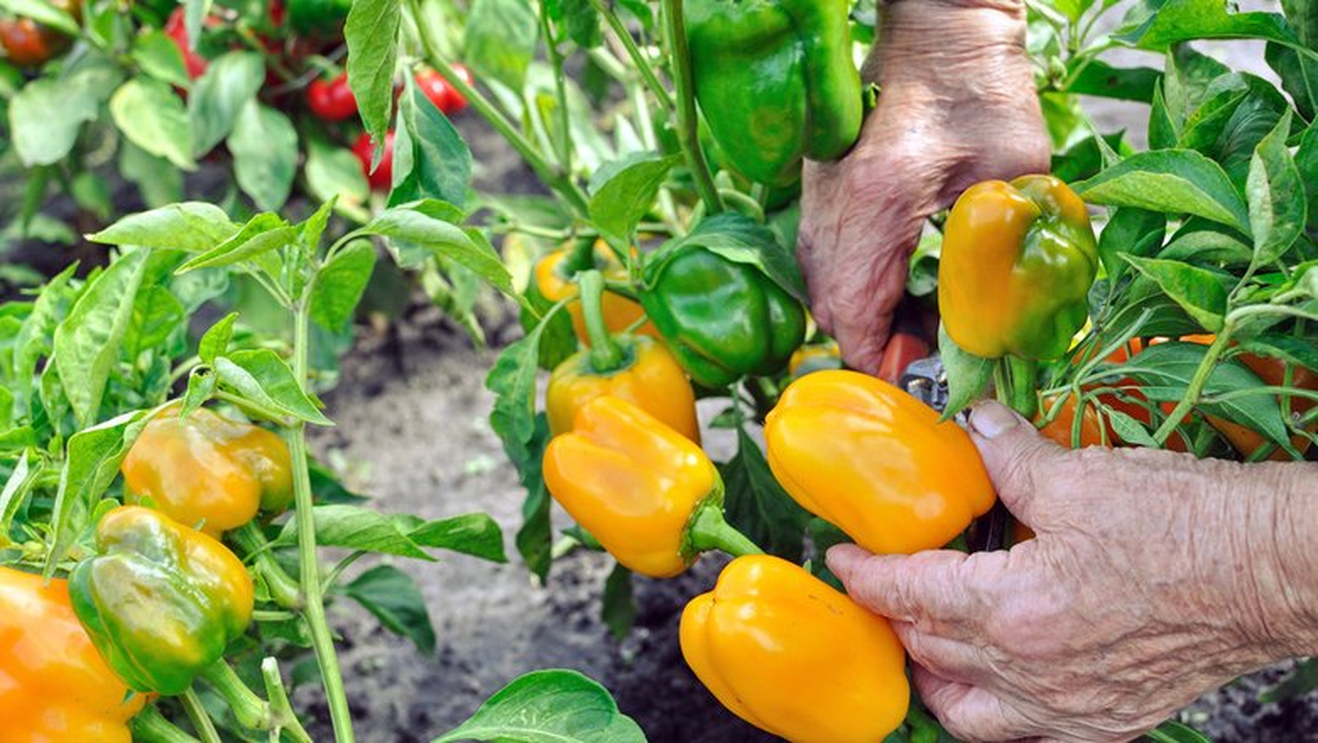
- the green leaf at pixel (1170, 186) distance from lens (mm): 778
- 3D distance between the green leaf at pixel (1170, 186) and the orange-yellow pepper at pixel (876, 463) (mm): 169
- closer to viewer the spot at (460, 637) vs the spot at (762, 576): spot at (762, 576)
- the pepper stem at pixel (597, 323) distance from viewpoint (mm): 976
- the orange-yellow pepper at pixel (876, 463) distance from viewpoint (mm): 860
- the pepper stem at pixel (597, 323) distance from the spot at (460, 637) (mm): 341
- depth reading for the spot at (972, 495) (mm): 860
